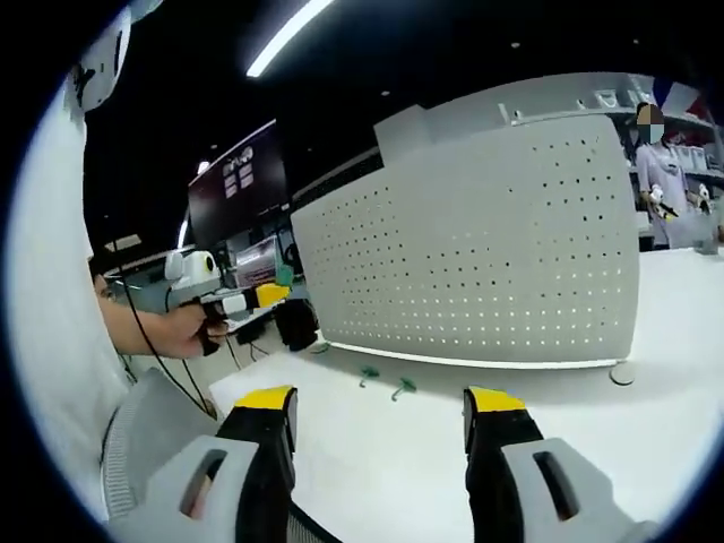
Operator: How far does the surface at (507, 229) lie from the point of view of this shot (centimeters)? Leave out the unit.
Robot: 30.0
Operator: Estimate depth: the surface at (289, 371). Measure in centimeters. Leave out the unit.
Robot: 52.9
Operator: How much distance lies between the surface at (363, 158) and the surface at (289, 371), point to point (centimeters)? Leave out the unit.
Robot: 370.5
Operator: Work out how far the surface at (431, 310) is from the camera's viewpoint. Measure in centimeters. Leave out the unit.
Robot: 41.7
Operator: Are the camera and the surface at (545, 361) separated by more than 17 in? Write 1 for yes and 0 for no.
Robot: 0
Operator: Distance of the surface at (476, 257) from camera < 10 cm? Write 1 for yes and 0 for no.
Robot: 0
